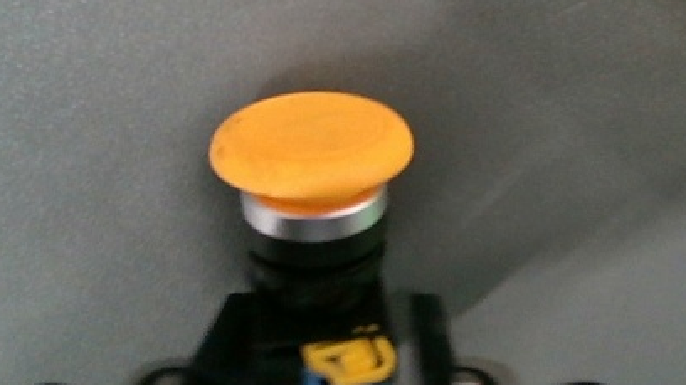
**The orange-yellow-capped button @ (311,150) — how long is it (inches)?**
I'd put the orange-yellow-capped button @ (311,150) at 1.5 inches.

